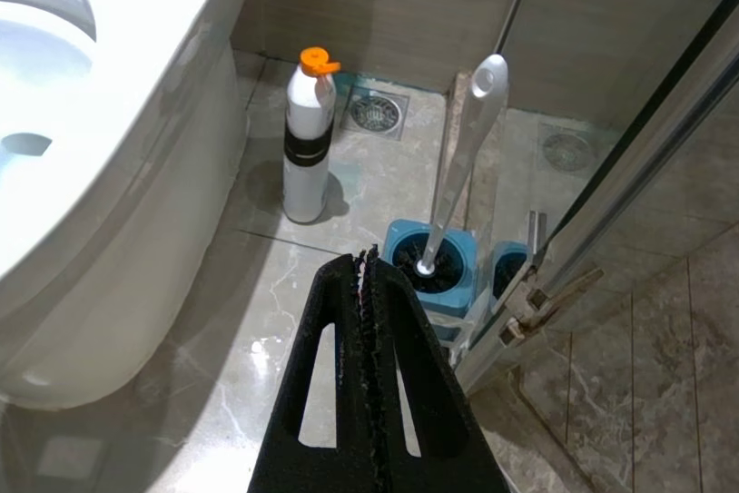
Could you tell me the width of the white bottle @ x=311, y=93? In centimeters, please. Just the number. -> 5.7
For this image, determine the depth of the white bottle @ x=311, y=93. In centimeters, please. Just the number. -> 65.7
